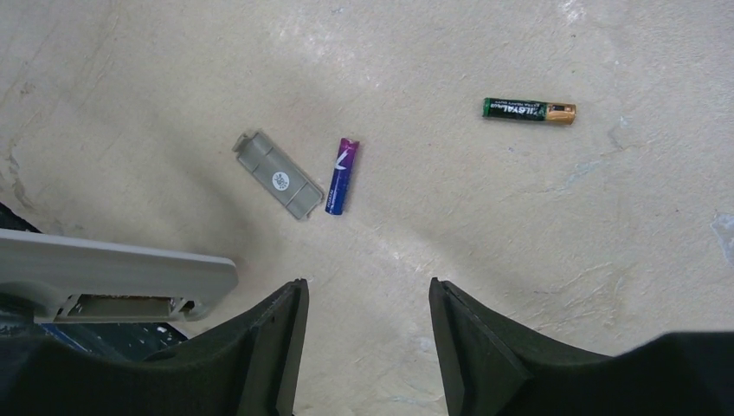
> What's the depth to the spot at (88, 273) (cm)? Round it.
Its depth is about 16 cm.
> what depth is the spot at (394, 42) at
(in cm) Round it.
The camera is 20 cm from the spot at (394, 42).
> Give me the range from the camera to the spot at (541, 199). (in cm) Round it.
Approximately 20 cm.
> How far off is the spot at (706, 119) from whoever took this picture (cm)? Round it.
It's roughly 17 cm from the lens.
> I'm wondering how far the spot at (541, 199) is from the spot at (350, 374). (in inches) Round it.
6 in or so.
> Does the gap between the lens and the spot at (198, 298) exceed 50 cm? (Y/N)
N
